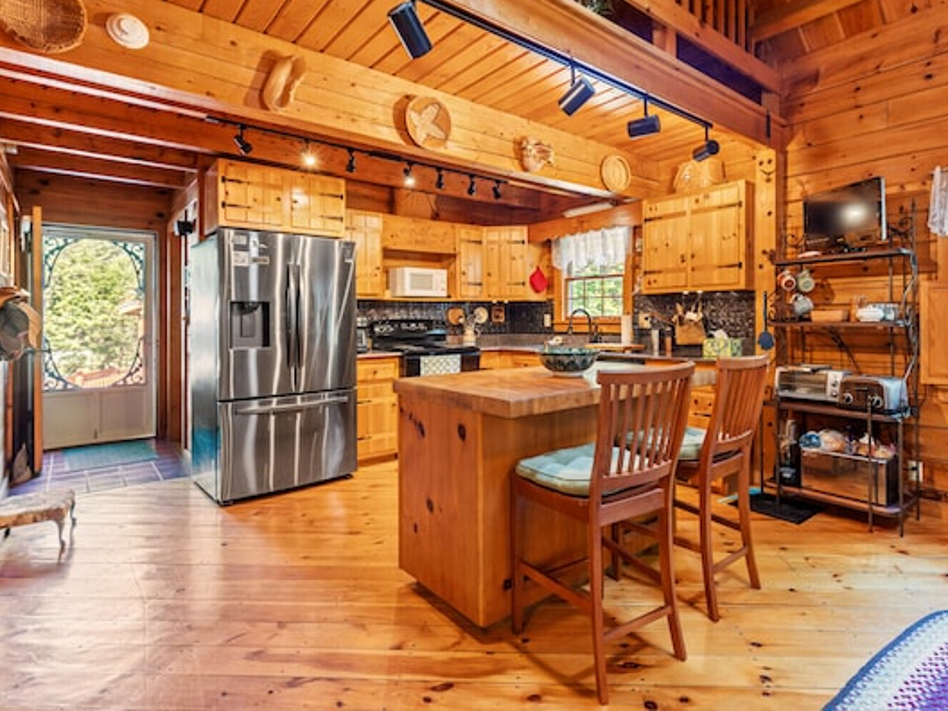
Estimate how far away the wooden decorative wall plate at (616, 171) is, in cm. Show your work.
Edge pixels: (616, 153), (616, 194)
Physical span ≈ 32.3 cm
Span in pixels = 194 − 153 = 41 px
Focal length ≈ 560 px
Depth = focal length × physical span / span in pixels = 560 × 32.3 / 41 = 441.2 cm
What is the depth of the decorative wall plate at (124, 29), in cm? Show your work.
Edge pixels: (105, 30), (149, 30)
Physical span ≈ 17.7 cm
Span in pixels = 149 − 105 = 44 px
Depth = focal length × physical span / span in pixels = 560 × 17.7 / 44 = 225.3 cm
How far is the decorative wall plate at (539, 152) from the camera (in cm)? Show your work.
Edge pixels: (518, 154), (555, 154)
Physical span ≈ 24.6 cm
Span in pixels = 555 − 518 = 37 px
Depth = focal length × physical span / span in pixels = 560 × 24.6 / 37 = 372.3 cm
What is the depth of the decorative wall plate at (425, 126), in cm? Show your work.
Edge pixels: (428, 96), (428, 149)
Physical span ≈ 30.4 cm
Span in pixels = 149 − 96 = 53 px
Depth = focal length × physical span / span in pixels = 560 × 30.4 / 53 = 321.2 cm
